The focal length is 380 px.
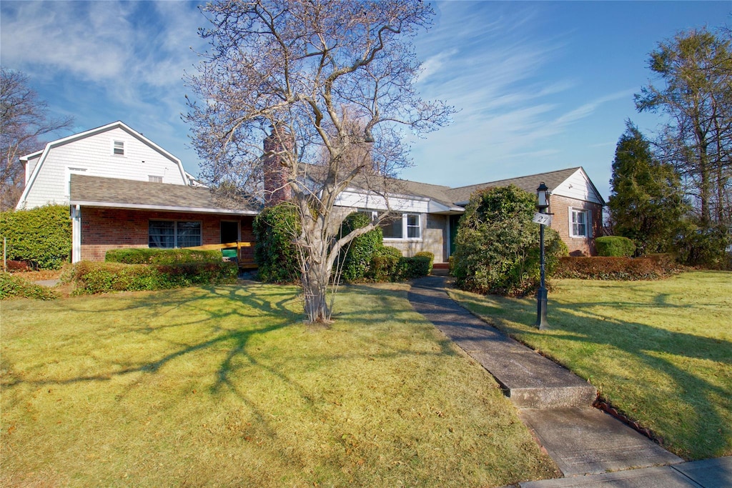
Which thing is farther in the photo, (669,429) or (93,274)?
(93,274)

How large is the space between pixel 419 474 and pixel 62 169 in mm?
23642

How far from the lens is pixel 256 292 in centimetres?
927

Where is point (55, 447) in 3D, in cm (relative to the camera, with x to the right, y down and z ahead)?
(-254, 167, 310)

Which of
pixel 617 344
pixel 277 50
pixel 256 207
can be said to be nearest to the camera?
pixel 617 344

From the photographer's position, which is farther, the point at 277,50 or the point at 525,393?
the point at 277,50

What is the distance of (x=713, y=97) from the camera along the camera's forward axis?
1135cm

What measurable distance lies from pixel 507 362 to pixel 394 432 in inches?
83.6

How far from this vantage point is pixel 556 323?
263 inches

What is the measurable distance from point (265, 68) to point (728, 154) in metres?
10.1

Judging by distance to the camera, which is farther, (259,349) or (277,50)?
(277,50)

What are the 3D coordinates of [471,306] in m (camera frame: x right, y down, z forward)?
(2.20, 1.31, 7.93)

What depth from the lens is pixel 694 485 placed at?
289cm

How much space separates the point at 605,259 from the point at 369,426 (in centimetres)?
1195

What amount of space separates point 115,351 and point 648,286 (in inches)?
493

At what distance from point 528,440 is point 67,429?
407 centimetres

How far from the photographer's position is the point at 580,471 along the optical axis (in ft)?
9.88

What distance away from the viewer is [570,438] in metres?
3.48

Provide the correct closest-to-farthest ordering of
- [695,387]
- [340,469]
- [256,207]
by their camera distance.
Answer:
1. [340,469]
2. [695,387]
3. [256,207]

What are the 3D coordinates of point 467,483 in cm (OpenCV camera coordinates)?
(75, 178, 281)

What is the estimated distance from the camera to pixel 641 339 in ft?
18.9

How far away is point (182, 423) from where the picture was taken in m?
3.41

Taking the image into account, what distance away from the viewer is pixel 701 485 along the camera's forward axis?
9.47 feet
